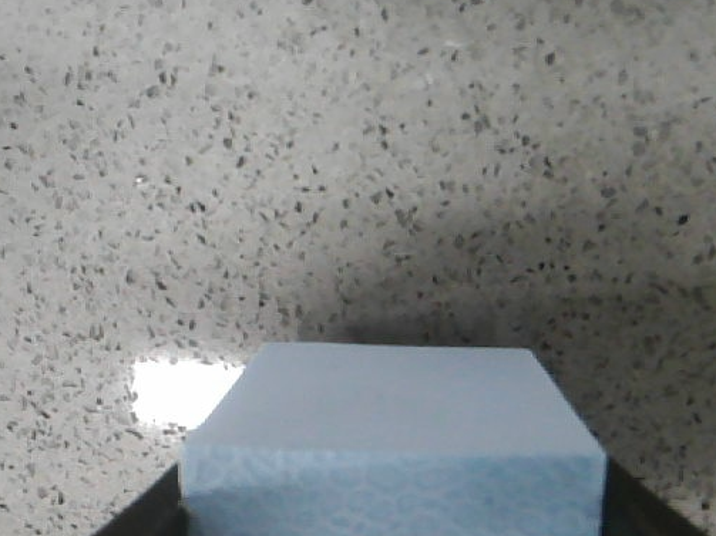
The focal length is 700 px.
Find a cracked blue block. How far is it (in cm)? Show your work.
Location: (396, 501)
Edge pixels: (185, 503), (601, 503)
Apparent size = 601 - 185 = 416 px
Actual size: about 5.7 cm
Depth = focal length * actual size / apparent size = 700 * 5.7 / 416 = 9.6 cm
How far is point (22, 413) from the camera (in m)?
0.176
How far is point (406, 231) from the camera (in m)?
0.162
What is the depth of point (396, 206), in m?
0.161
